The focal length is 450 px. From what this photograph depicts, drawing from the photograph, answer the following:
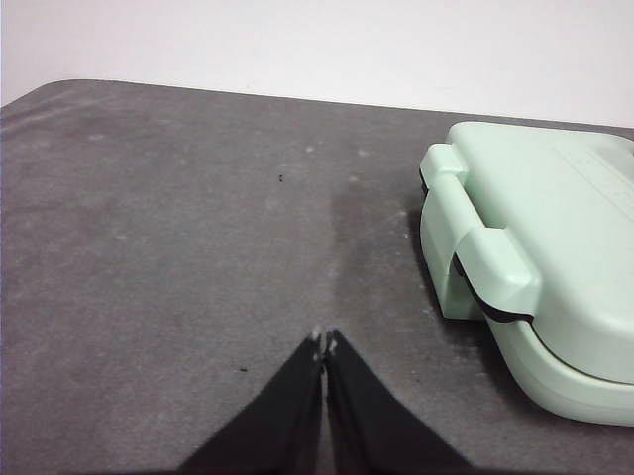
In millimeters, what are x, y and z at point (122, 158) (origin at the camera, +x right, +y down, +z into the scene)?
(-207, -81, 462)

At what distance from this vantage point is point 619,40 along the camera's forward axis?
64.9 centimetres

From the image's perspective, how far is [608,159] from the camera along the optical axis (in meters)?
0.335

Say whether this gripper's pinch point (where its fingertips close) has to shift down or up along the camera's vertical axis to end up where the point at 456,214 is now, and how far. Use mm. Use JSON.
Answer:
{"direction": "up", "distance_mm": 45}

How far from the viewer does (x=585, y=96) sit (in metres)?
0.695

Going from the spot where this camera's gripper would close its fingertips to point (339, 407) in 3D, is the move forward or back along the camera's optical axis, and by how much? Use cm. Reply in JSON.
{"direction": "back", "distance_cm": 2.8}

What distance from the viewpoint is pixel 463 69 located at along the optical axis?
2.200 ft

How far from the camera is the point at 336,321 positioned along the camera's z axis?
0.295 meters

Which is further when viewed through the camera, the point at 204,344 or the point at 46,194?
the point at 46,194

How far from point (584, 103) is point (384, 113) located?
317 mm

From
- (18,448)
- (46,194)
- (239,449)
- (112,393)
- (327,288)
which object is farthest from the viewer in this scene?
(46,194)

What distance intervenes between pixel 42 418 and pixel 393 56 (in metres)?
0.612

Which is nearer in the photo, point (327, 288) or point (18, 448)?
point (18, 448)

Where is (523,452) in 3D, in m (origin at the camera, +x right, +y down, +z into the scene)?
(0.101, 0.109, 0.230)

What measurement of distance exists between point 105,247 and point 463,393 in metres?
0.268

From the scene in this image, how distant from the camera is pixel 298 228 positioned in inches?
15.13

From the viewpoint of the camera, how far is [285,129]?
0.576 metres

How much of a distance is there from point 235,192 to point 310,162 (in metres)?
0.108

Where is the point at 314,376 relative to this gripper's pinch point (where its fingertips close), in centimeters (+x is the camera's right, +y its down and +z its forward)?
(-0.3, 0.0, -2.7)

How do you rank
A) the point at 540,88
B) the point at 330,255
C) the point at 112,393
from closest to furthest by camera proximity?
the point at 112,393 < the point at 330,255 < the point at 540,88

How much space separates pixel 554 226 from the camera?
0.247 metres

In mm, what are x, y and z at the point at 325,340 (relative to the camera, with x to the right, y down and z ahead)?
(0, 29, 126)

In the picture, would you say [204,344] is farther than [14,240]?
No

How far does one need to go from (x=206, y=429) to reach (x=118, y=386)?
5.6cm

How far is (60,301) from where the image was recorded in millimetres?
288

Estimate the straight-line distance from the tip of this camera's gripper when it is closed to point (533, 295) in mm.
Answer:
139

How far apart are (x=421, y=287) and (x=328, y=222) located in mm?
107
